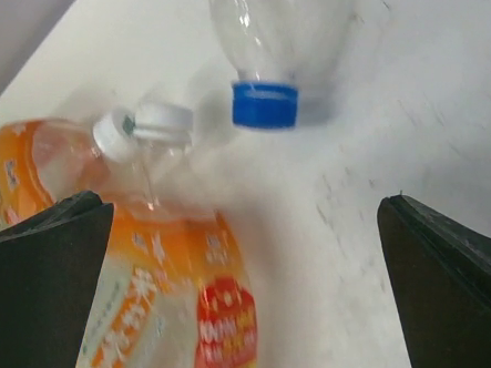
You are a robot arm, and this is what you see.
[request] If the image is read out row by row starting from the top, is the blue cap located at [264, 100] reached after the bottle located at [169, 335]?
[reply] No
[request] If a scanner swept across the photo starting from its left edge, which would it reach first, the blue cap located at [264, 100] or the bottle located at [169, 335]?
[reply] The bottle
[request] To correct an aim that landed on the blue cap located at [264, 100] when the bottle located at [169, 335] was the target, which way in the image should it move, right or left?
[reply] Left
